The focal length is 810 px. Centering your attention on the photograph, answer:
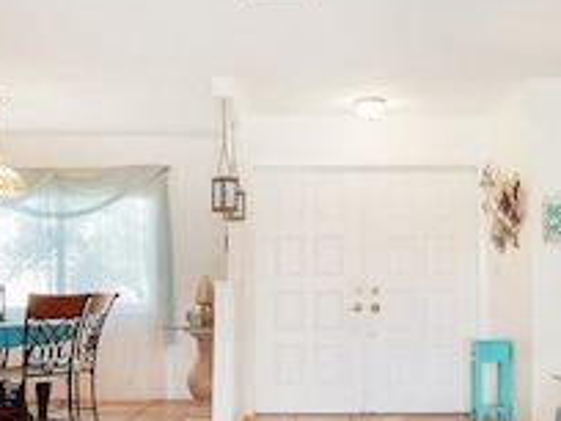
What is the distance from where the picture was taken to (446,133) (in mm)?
6388

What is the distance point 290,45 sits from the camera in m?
4.57

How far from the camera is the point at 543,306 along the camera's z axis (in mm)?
5075

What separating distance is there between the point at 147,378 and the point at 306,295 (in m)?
1.72

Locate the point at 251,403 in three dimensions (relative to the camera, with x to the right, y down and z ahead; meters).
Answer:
(-0.22, 1.51, 6.24)

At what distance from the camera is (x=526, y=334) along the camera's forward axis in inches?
203

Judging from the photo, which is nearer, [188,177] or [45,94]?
[45,94]

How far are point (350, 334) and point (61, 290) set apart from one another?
8.43 feet

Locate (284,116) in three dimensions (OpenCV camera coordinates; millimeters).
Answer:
(43, -697, 6336)

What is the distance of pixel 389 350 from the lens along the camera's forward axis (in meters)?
6.31

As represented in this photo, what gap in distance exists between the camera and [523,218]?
209 inches

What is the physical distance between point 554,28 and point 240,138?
102 inches

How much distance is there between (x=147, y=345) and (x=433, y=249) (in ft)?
8.54

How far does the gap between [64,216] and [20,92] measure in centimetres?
159

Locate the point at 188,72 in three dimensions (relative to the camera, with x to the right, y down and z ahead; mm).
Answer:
(-561, -834, 5186)

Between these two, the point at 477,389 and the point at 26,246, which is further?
the point at 26,246

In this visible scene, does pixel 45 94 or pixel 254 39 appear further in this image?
pixel 45 94

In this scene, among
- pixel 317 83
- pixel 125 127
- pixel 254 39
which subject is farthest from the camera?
pixel 125 127

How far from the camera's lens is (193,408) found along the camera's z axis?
6.40 meters

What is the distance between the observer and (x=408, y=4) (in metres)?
3.90

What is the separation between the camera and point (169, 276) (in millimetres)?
7031

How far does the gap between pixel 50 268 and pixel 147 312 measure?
0.91 m

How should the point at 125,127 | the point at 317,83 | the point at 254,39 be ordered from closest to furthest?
1. the point at 254,39
2. the point at 317,83
3. the point at 125,127
